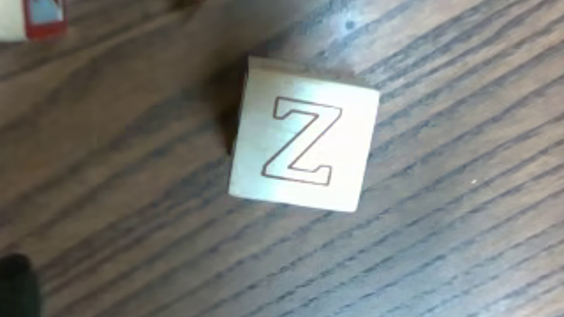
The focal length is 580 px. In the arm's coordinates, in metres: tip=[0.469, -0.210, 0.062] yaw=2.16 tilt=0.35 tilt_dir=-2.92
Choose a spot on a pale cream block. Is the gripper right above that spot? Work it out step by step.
Pale cream block: at (309, 113)
Spot straight below the gripper: (299, 210)
Gap right in the picture ≈ 0.003 m
Gap up in the picture ≈ 0.024 m
Picture right, in the arm's axes = (cos(yaw), sin(yaw)) = (cos(2.16), sin(2.16)) = (-0.556, 0.831)
Picture up, in the arm's axes = (-sin(yaw), cos(yaw)) = (-0.831, -0.556)
Move = gap right × picture right + gap up × picture up = 0.003 × (-0.556, 0.831) + 0.024 × (-0.831, -0.556) = (-0.022, -0.011) m
Target = tip + move = (0.469, -0.210) + (-0.022, -0.011) = (0.447, -0.221) m
Distance to move = √((-0.022)² + (-0.011)²) = 0.025 m
Lined up (within 0.02 m)? 0.025 ≥ 0.02, so no
